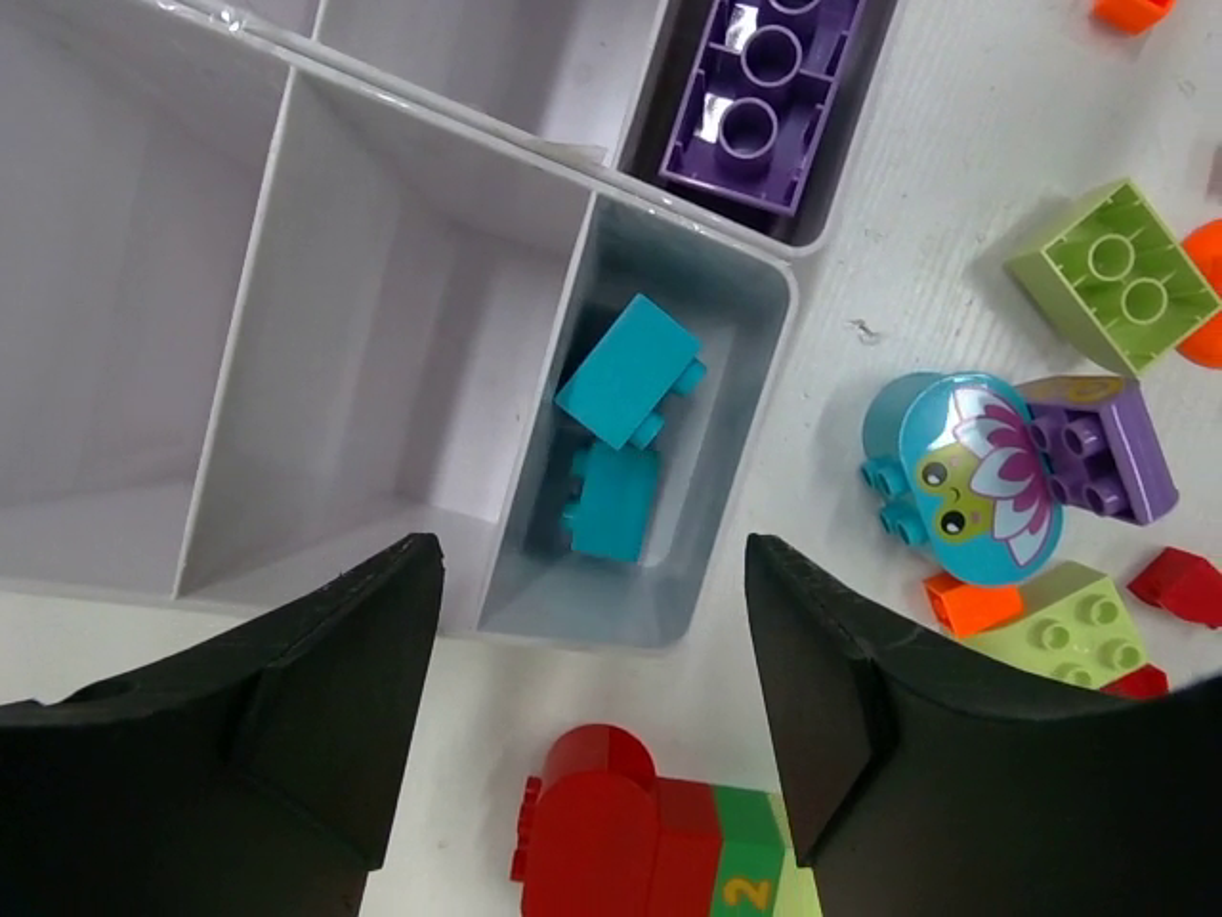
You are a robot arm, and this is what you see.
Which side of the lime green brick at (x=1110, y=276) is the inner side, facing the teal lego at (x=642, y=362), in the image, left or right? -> left
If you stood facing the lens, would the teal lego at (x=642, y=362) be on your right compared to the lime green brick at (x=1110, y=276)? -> yes
